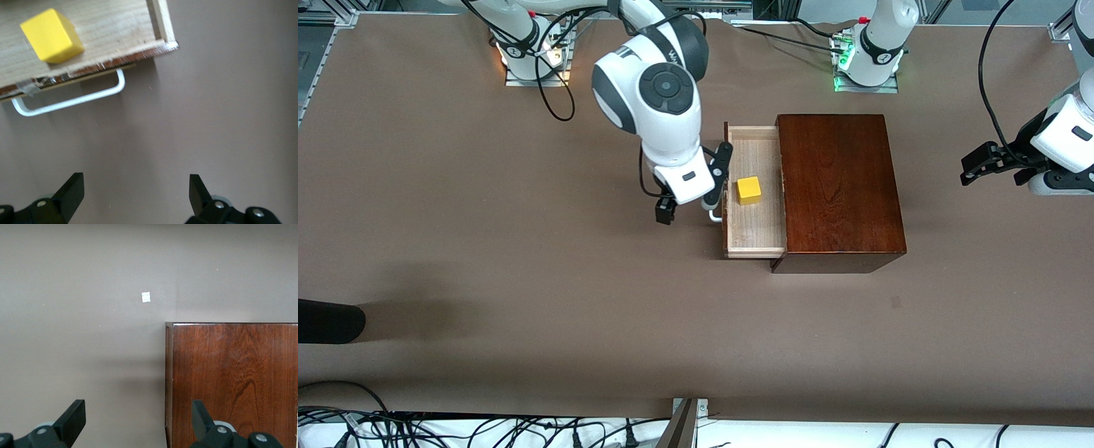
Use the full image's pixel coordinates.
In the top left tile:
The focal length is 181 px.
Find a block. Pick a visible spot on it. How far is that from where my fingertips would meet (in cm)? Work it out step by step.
Where the fingertips would meet: pixel (138, 178), depth ≈ 16.4 cm
Block: pixel (51, 36), depth ≈ 22.8 cm
Forward = object depth - fingertip depth = 22.8 - 16.4 = 6.4 cm
Right of the fingertips ≈ -11.5 cm
Down from the fingertips ≈ -15.7 cm
Straight-line distance = √(forward² + right² + down²) = √(6.4² + (-11.5)² + (-15.7)²) = 20.5 cm
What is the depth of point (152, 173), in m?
0.443
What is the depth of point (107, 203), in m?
0.453
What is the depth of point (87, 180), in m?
0.443
